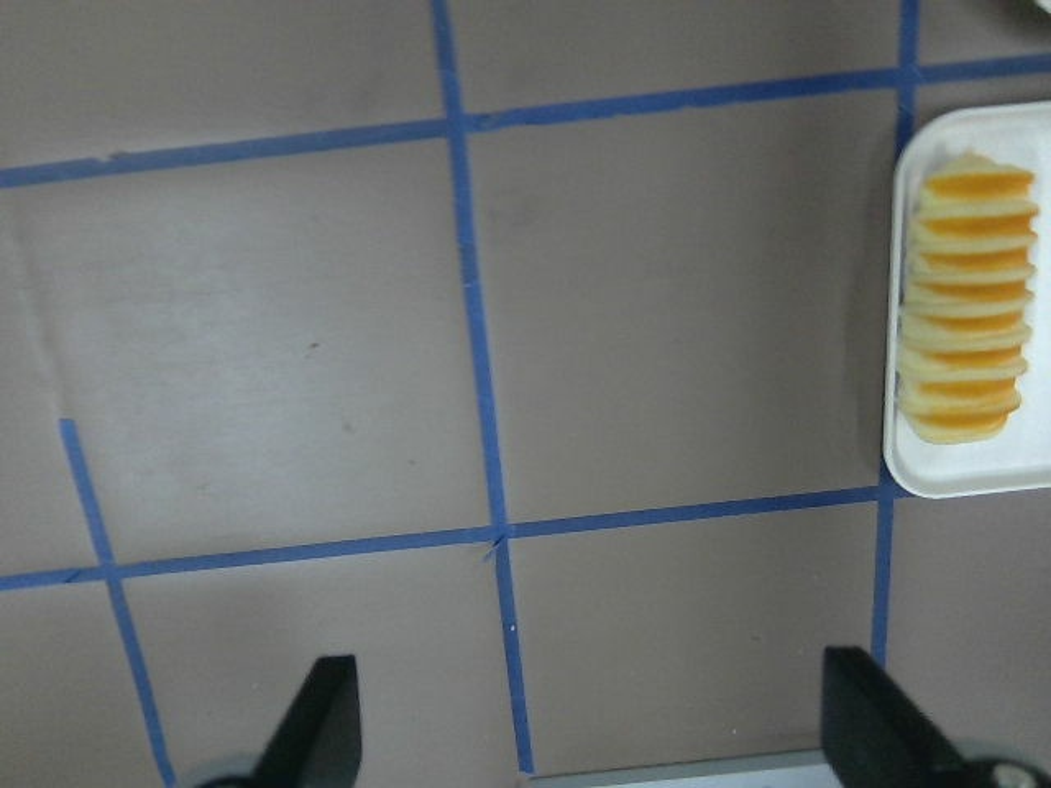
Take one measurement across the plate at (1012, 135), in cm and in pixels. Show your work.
Actual span: about 22.1 cm
Opposite edges: (967, 110), (967, 494)
Apparent span = 494 - 110 = 384 px
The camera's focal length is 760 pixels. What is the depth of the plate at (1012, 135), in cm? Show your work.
Depth = focal length * actual span / apparent span = 760 * 22.1 / 384 = 43.7 cm
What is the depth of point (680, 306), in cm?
43.4
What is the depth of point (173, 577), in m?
0.482
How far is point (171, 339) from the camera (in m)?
0.437
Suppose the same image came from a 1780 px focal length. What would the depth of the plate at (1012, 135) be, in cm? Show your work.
Depth = focal length * actual span / apparent span = 1780 * 22.1 / 384 = 102.4 cm
